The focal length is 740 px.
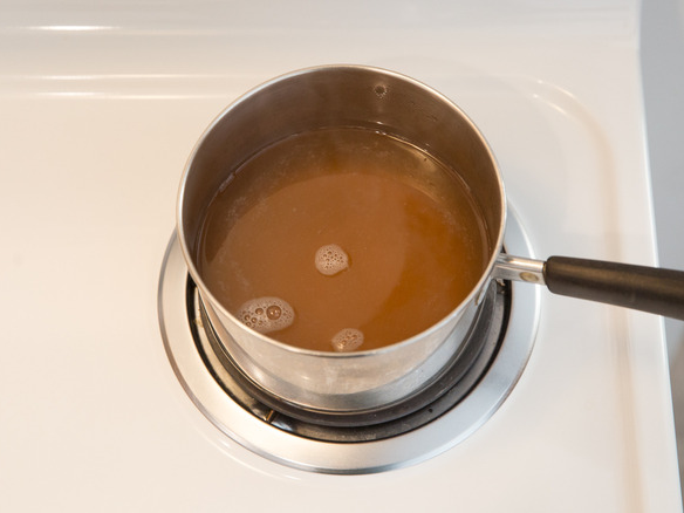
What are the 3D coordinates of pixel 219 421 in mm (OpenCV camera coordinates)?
(-84, 114, 510)

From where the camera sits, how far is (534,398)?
20.2 inches

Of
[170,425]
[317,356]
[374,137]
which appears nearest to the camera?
[317,356]

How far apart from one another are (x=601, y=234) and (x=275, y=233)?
244mm

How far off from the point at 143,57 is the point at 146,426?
0.30 metres

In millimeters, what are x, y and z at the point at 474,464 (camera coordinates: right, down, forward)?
(89, 140, 496)

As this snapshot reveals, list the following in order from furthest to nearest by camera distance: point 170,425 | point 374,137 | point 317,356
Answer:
point 374,137, point 170,425, point 317,356

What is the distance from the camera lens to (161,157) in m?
0.59

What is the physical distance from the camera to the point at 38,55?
0.62 metres

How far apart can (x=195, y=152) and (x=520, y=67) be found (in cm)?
28

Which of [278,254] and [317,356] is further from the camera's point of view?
[278,254]

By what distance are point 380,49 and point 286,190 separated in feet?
0.48

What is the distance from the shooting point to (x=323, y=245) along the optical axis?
55 centimetres

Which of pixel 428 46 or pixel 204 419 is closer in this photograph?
pixel 204 419

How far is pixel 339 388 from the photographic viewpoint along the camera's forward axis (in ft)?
1.61

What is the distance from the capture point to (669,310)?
0.43 m

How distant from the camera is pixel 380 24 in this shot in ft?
2.01

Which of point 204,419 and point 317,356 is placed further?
point 204,419

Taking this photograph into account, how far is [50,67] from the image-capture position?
618mm

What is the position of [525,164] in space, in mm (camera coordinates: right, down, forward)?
(143, -72, 576)

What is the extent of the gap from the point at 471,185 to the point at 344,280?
122 millimetres

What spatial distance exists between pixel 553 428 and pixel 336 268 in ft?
0.62

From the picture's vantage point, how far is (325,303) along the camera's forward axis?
0.53 metres
